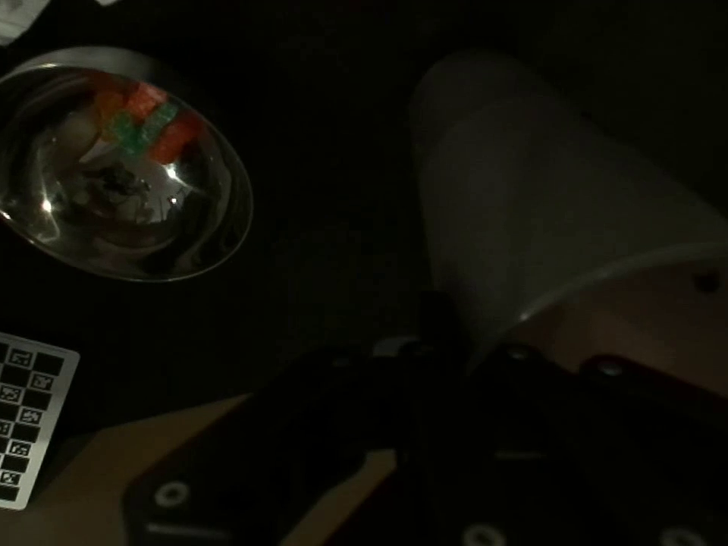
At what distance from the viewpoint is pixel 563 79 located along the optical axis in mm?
277

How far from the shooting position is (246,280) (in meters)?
0.38

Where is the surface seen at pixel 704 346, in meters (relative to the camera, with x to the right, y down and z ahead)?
(0.104, 0.023, 0.174)

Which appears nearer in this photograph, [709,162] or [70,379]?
[709,162]

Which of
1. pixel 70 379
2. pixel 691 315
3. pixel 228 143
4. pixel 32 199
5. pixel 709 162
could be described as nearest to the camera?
pixel 691 315

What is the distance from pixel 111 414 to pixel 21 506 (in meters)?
0.12

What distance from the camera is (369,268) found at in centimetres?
37.1

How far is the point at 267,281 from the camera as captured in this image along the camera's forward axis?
378 mm

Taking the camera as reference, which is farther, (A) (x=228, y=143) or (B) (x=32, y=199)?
(B) (x=32, y=199)

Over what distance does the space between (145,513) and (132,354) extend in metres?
0.39

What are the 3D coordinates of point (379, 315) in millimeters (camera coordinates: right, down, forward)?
(11, 31, 407)

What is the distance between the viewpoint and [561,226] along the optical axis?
13.6 cm

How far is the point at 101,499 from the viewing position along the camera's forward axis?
1.571 ft

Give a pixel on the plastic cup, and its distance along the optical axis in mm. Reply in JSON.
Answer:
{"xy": [534, 189], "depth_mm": 152}

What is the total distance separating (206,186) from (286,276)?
0.12m

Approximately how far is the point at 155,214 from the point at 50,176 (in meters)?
0.05

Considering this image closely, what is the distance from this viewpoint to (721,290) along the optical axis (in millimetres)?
168

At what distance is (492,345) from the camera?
13.1cm
